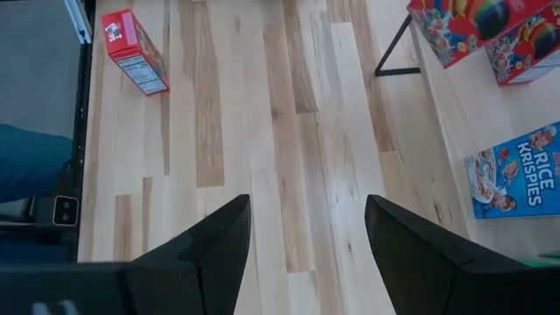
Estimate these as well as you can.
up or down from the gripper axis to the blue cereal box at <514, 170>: down
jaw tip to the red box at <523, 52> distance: 37 cm
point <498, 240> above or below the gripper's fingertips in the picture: below
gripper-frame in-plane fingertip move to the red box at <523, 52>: right 26 cm / up 6 cm
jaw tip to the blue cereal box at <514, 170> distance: 26 cm
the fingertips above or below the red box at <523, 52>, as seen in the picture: below
